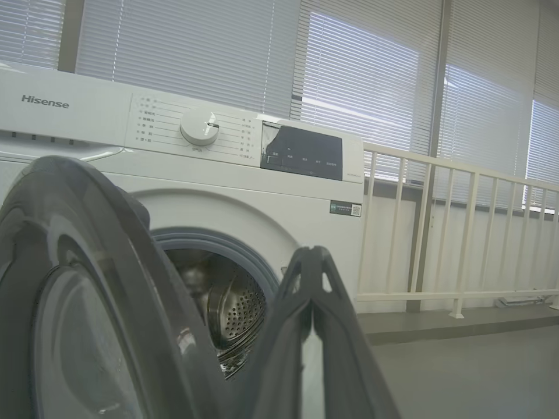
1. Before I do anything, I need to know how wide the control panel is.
3.3 inches
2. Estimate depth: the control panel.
16.1 inches
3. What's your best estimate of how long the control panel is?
14.5 inches
